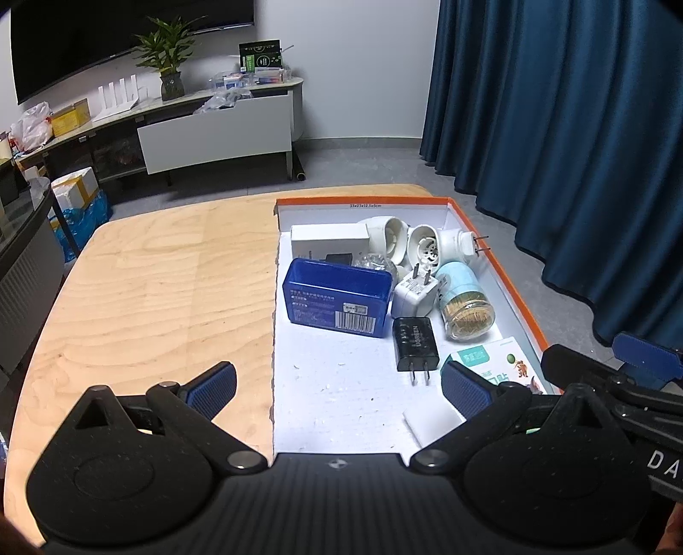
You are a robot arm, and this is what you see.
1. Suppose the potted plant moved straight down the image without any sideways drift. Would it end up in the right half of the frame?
No
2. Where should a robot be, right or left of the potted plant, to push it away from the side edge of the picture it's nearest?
Left
